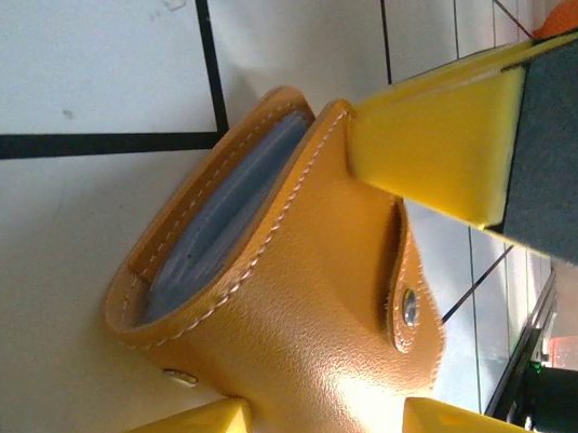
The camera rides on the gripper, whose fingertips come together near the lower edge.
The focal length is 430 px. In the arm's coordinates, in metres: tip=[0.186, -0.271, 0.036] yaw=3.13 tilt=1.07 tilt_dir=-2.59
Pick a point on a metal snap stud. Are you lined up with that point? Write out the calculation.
Metal snap stud: pixel (411, 297)
Spot straight below the gripper: (320, 416)
Offset right in the image ≈ 0.033 m
Offset up in the image ≈ 0.025 m
Image right, in the arm's axes = (cos(yaw), sin(yaw)) = (cos(3.13), sin(3.13)) = (-1.000, 0.012)
Image up, in the arm's axes = (-sin(yaw), cos(yaw)) = (-0.012, -1.000)
Move = offset right · image right + offset up · image up = 0.033 · (-1.000, 0.012) + 0.025 · (-0.012, -1.000) = (-0.033, -0.025) m
Target = tip + move = (0.186, -0.271) + (-0.033, -0.025) = (0.153, -0.296) m
Length of the move = √((-0.033)² + (-0.025)²) = 0.041 m
Lined up (within 0.02 m)? 0.041 ≥ 0.02, so no
